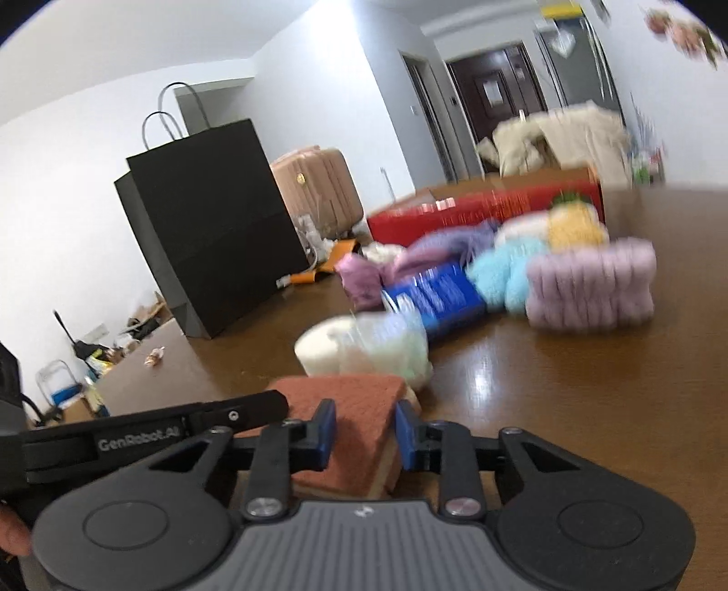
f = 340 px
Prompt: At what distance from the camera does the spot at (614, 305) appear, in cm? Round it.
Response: 19 cm

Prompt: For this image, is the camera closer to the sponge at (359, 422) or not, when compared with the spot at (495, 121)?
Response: yes

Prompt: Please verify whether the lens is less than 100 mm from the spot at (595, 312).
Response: no

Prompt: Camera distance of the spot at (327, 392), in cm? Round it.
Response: 17 cm

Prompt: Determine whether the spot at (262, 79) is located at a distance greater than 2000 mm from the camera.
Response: yes

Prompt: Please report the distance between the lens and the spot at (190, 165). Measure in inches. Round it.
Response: 18 in

